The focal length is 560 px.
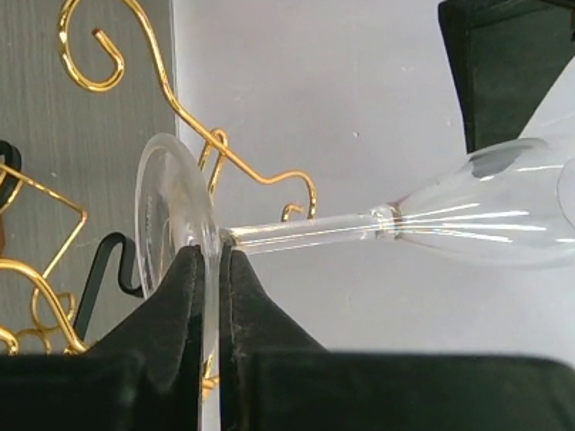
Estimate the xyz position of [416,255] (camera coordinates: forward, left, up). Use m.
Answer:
(0.645, -0.141, -0.043)

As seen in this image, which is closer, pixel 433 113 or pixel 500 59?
pixel 500 59

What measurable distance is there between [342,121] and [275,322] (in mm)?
584

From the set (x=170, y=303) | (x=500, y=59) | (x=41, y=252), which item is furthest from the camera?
(x=41, y=252)

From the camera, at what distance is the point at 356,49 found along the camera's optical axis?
0.639m

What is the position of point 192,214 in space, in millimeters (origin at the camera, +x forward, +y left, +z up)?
(152, 26, 0)

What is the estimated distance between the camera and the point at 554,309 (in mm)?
596

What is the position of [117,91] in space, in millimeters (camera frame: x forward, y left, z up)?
(617, 194, 142)

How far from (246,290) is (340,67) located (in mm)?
578

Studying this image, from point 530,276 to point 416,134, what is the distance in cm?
18.5

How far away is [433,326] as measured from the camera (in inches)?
25.46

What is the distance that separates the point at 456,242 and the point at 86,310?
0.692ft

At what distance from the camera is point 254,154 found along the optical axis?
0.709 metres

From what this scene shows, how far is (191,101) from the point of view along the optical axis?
2.418ft

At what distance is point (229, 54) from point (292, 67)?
9.0 cm

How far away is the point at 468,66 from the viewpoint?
24.9 centimetres

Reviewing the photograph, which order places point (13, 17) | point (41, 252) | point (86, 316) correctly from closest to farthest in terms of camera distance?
point (86, 316) → point (13, 17) → point (41, 252)

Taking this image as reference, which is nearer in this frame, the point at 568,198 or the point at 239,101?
the point at 568,198

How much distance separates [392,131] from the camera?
2.087 feet

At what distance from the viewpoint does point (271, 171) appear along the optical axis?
0.703 m

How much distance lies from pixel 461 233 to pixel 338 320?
19.70 inches

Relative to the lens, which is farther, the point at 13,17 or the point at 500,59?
the point at 13,17

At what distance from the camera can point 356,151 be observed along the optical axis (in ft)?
2.149
